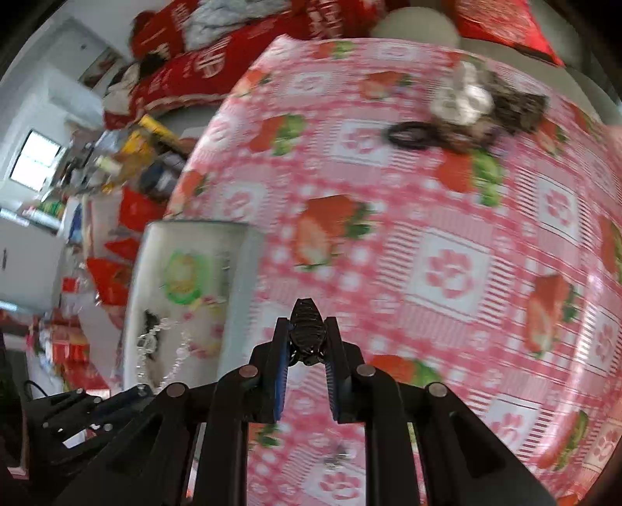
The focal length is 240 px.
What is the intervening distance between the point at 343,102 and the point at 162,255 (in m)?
0.352

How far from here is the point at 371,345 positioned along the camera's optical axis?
20.0 cm

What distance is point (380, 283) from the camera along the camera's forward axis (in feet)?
0.688

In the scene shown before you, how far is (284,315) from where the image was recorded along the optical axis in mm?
236

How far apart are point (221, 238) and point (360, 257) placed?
16.8 centimetres

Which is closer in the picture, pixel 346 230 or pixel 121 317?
pixel 346 230

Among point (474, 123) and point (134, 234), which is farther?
point (134, 234)

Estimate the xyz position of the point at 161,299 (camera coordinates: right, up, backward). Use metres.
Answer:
(-0.212, -0.050, -0.305)

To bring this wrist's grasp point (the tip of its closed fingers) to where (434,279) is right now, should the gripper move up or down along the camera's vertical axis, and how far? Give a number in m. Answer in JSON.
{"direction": "up", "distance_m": 0.024}

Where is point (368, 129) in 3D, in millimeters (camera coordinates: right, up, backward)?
(78, 167, -250)

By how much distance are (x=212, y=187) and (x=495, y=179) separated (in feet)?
1.219

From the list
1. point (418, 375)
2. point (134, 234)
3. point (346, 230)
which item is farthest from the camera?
point (134, 234)

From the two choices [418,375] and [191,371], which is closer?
[418,375]

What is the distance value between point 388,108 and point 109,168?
0.945m

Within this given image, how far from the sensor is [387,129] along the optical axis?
0.230m

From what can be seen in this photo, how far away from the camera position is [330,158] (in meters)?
0.259

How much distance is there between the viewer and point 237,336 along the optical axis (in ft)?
0.762

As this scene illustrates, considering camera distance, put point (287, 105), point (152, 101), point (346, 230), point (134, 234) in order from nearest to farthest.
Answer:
point (346, 230), point (287, 105), point (134, 234), point (152, 101)

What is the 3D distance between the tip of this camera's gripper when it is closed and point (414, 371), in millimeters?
122

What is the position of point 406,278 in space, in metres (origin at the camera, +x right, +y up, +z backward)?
(0.091, -0.011, -0.202)

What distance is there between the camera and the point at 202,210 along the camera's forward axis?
32.0 centimetres

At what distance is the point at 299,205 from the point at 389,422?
235 mm

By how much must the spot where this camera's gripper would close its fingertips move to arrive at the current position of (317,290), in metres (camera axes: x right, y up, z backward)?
(0.011, 0.012, -0.100)

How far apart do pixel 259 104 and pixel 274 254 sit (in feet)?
0.915

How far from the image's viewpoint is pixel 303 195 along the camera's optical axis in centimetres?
26.0

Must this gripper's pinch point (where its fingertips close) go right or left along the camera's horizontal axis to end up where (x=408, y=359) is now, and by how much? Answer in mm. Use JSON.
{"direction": "right", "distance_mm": 90}

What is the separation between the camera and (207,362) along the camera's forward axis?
0.251m
